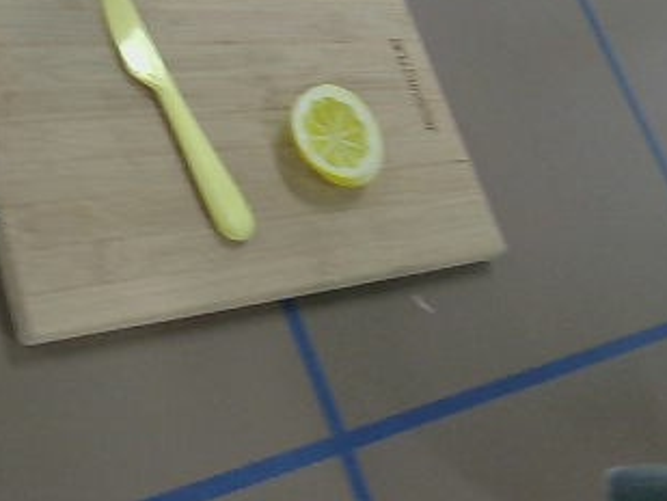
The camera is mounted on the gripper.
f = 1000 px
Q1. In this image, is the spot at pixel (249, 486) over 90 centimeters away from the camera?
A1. Nope

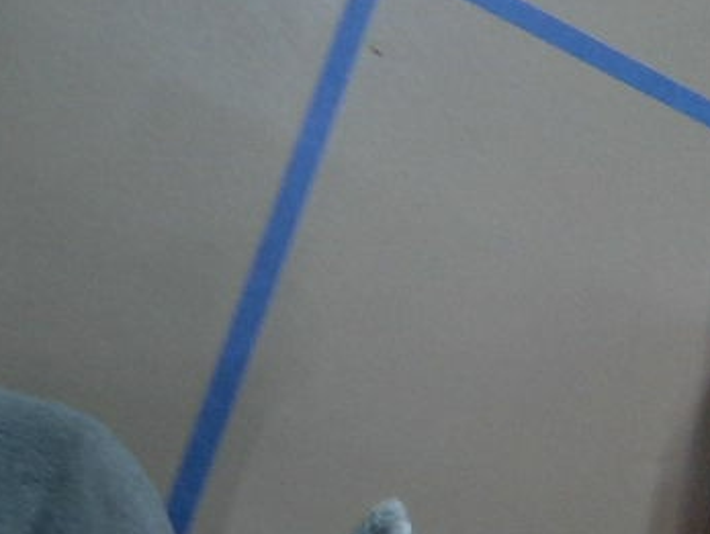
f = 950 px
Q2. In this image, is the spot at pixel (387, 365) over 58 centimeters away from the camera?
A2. Nope

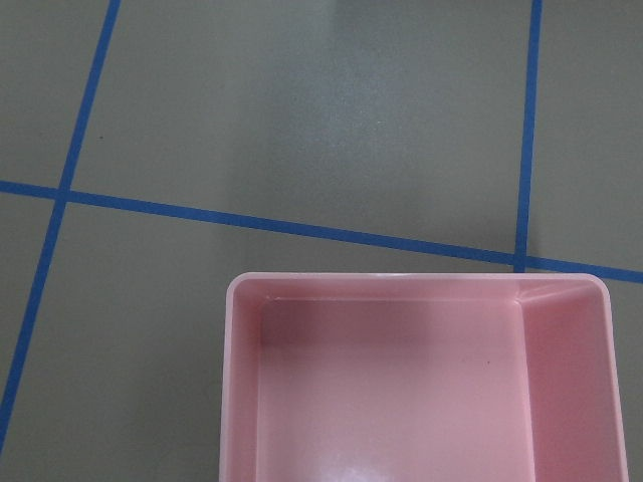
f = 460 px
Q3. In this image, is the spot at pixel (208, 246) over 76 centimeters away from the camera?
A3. Nope

